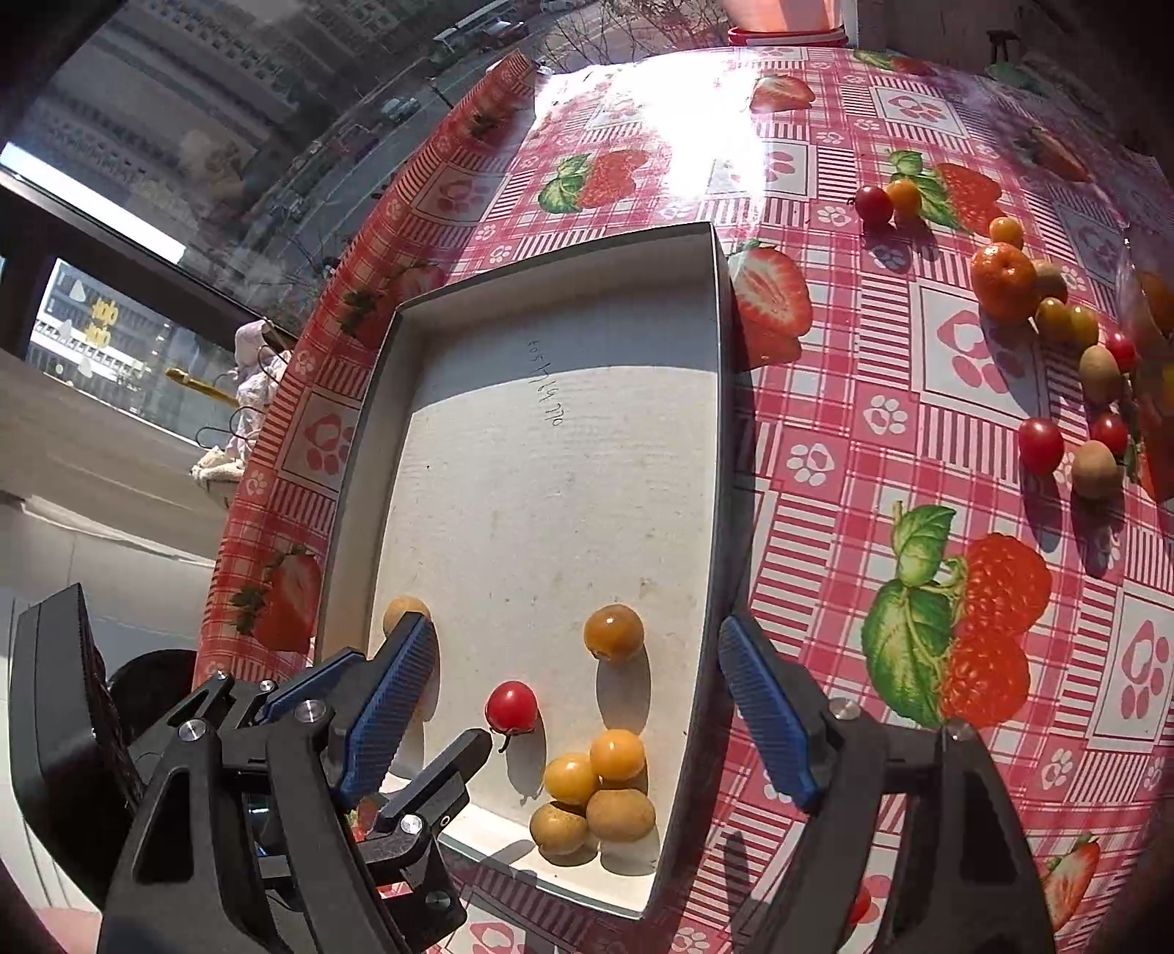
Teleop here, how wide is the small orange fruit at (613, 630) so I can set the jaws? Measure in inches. 0.9 in.
